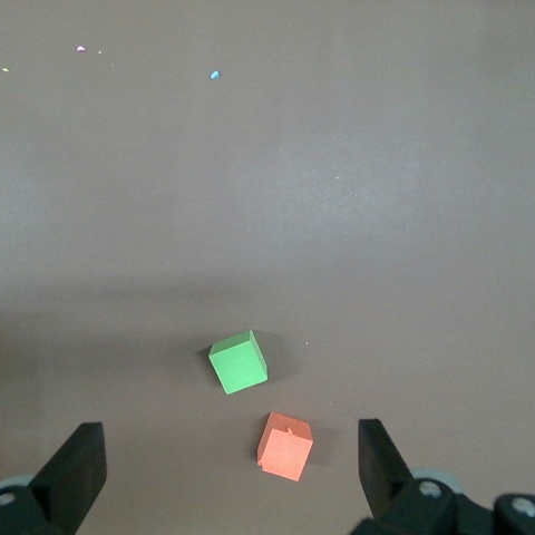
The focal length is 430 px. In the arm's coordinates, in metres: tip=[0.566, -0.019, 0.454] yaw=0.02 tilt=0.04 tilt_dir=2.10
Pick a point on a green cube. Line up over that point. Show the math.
Green cube: pixel (237, 359)
Going straight down, the gripper lands at: (257, 285)
Offset right in the image ~ -0.026 m
Offset up in the image ~ -0.092 m
Image right, in the arm's axes = (cos(yaw), sin(yaw)) = (cos(0.02), sin(0.02)) = (1.000, 0.020)
Image up, in the arm's axes = (-sin(yaw), cos(yaw)) = (-0.020, 1.000)
Move = offset right * image right + offset up * image up = -0.026 * (1.000, 0.020) + (-0.092) * (-0.020, 1.000) = (-0.024, -0.093) m
Target = tip + move = (0.566, -0.019) + (-0.024, -0.093) = (0.542, -0.112) m
Distance to move = sqrt((-0.024)**2 + (-0.093)**2) = 0.096 m
Lined up to begin with (within 0.02 m)? 0.096 >= 0.02, so no
